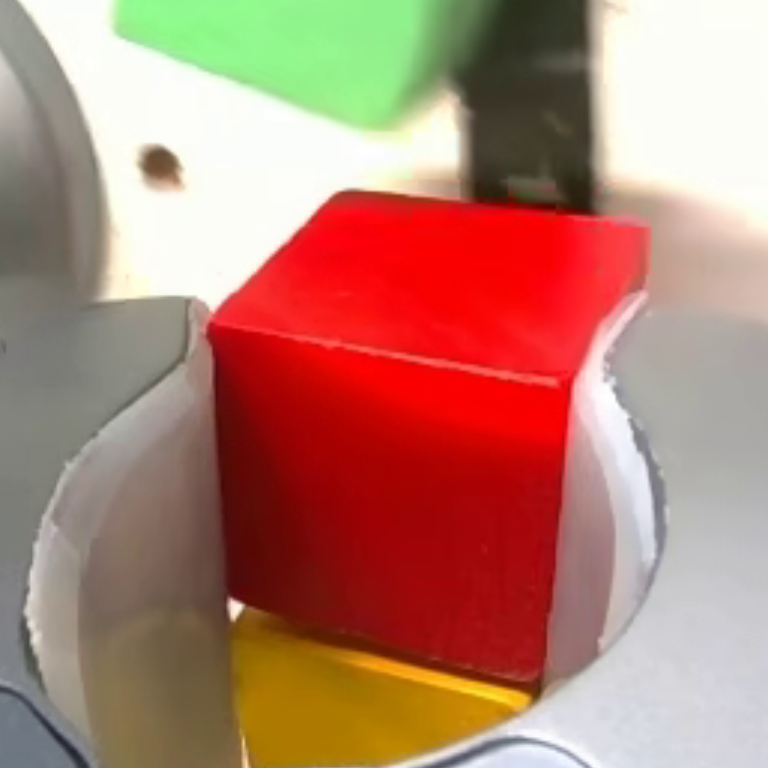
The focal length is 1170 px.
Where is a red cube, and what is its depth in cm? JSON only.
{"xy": [404, 351], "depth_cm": 10.9}
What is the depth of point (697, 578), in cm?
7.3
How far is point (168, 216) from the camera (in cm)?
20.6
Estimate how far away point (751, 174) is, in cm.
16.3
